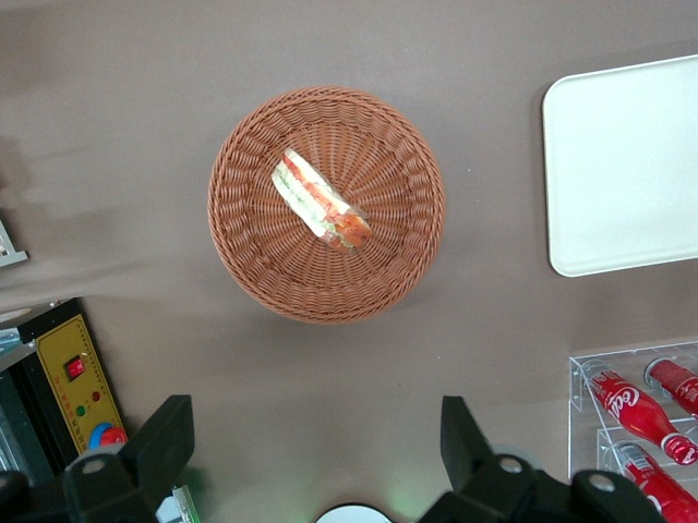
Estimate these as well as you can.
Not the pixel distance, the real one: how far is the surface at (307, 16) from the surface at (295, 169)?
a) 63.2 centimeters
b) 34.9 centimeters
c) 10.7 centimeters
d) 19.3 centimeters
d)
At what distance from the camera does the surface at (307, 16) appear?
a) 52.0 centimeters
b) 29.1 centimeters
a)
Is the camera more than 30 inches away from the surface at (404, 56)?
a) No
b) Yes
a)
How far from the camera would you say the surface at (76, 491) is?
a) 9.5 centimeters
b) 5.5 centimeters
a)
